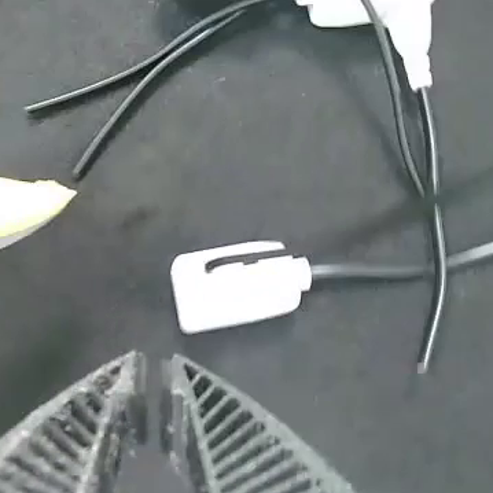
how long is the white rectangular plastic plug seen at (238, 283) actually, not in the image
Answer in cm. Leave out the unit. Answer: 5.7
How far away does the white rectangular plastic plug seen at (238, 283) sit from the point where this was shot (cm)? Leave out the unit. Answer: 24.8
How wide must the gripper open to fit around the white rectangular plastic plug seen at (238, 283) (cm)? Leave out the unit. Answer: 3.4
